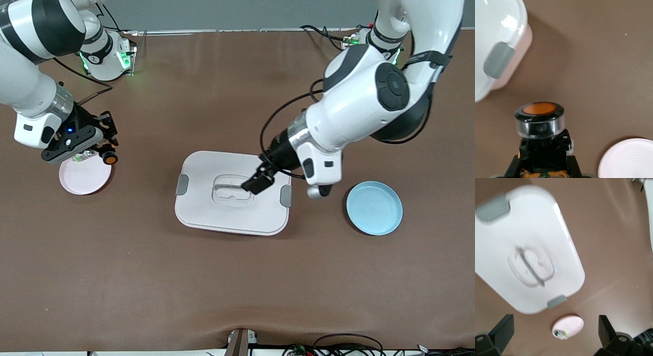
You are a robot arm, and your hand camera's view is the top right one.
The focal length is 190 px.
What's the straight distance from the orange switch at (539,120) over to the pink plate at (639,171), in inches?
17.0in.
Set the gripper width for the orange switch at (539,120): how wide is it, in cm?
3.4cm.
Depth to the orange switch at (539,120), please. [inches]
4.8in.
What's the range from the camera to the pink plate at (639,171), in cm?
45.5cm.
